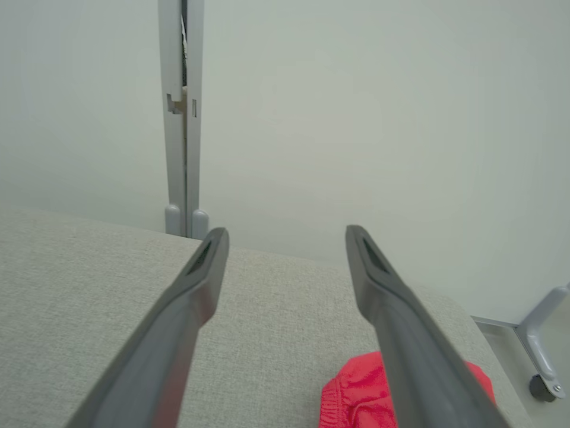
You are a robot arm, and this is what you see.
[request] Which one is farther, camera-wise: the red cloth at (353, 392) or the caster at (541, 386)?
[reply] That would be the caster.
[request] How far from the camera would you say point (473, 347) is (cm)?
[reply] Maybe 37.5 centimetres.
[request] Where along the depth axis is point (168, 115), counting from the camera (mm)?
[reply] 605 millimetres.
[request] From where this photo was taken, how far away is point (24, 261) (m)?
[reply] Approximately 0.333 metres.
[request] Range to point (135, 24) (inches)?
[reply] The depth is 20.4 inches.
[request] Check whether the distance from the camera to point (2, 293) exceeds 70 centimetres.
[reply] no
